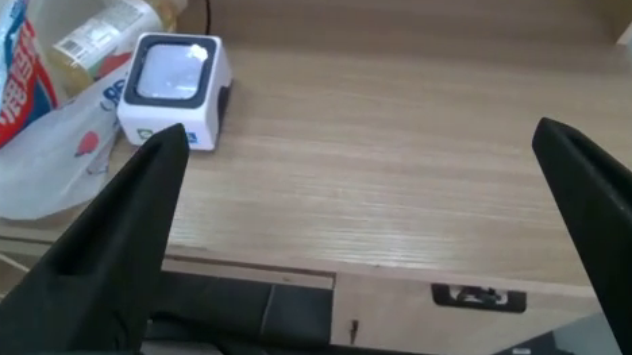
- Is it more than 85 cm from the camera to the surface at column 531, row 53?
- No
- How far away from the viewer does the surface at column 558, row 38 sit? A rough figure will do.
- About 47 cm
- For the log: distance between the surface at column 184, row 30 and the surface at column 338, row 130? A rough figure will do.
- About 21 cm
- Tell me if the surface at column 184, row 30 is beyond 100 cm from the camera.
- No
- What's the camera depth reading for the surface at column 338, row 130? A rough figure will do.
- About 41 cm
